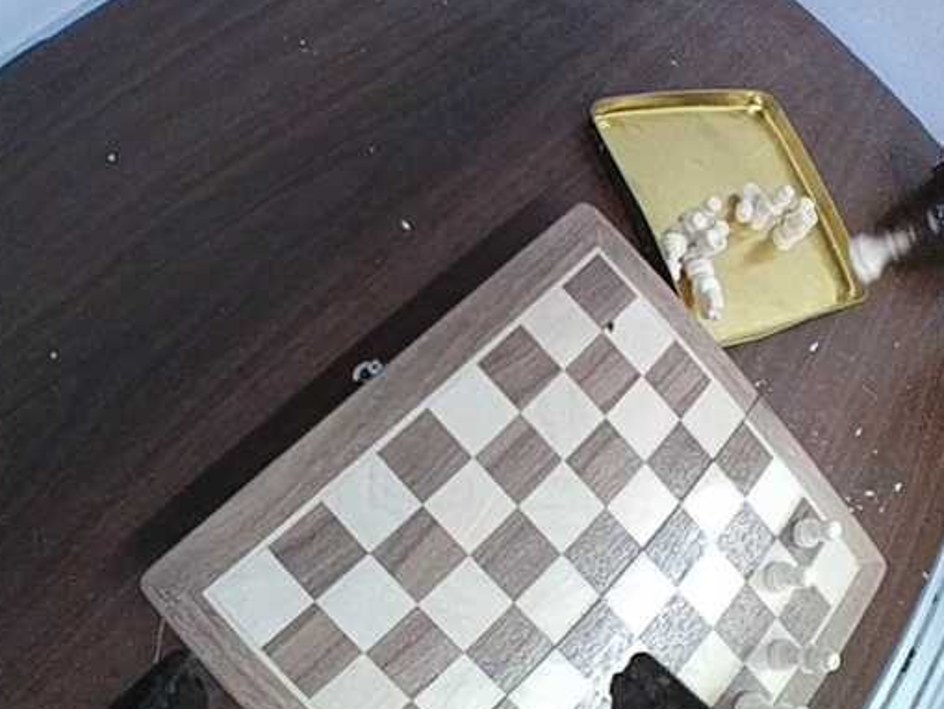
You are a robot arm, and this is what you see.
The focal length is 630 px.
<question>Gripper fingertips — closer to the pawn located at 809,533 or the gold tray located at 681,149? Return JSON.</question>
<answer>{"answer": "pawn"}</answer>
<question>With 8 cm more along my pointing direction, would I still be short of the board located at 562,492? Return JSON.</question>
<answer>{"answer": true}</answer>
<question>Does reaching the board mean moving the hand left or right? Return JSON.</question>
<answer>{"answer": "right"}</answer>
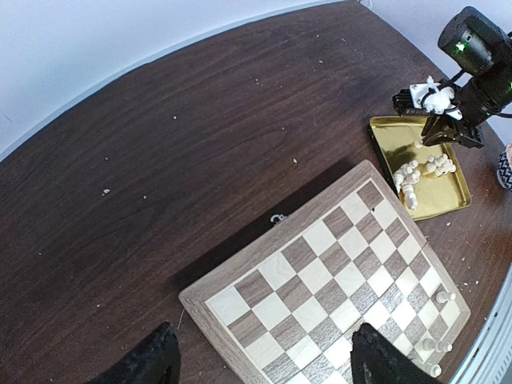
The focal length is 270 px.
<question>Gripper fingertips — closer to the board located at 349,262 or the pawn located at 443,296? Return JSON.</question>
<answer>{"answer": "board"}</answer>
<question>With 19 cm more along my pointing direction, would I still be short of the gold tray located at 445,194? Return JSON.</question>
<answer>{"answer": true}</answer>
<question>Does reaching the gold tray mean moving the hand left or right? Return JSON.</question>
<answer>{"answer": "right"}</answer>
